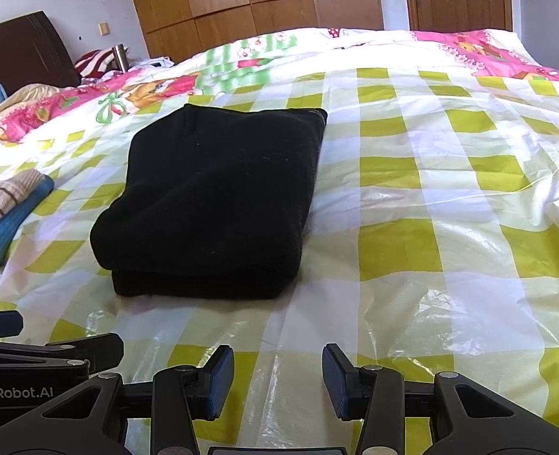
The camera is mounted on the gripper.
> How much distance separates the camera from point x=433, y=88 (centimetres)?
45.3 cm.
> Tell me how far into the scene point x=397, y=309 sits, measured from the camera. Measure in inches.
7.2 in.
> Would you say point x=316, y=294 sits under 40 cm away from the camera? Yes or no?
Yes.
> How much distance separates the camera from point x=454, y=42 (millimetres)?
761 mm.
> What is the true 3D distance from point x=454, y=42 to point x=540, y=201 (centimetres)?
75.2 cm.
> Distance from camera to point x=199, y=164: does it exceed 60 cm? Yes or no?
No.
